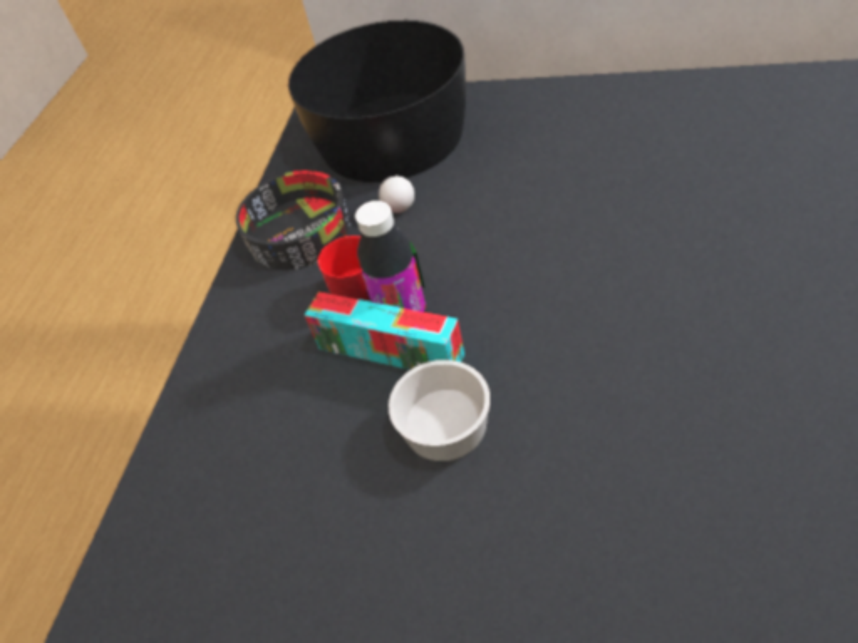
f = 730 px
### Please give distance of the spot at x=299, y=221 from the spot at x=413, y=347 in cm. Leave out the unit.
27.2

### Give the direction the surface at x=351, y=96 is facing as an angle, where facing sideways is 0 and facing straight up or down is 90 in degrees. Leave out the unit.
13

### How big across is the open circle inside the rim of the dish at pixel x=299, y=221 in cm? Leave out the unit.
11.3

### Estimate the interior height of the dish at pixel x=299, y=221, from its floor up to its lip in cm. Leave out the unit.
3.6

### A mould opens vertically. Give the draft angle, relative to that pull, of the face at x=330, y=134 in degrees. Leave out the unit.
5

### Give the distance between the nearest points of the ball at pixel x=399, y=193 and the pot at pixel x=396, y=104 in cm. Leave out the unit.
2.6

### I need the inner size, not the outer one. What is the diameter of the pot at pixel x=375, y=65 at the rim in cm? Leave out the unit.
20.8

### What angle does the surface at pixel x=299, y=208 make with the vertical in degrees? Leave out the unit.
88

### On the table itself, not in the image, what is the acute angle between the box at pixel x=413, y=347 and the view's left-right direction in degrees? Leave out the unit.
22

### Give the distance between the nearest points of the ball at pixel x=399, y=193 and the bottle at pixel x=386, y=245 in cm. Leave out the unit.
12.4

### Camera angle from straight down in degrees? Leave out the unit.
42

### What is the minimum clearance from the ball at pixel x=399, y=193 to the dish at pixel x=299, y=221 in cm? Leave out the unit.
3.9

